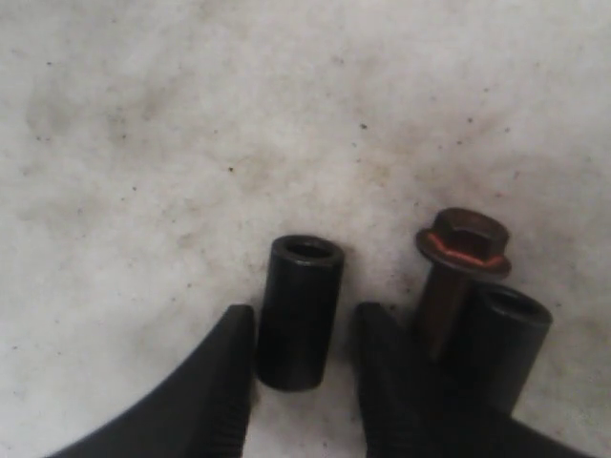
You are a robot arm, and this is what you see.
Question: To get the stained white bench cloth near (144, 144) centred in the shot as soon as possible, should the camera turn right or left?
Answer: Left

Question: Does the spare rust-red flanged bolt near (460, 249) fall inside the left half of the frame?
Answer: No

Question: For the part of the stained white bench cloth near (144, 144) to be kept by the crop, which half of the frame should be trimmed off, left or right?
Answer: Right

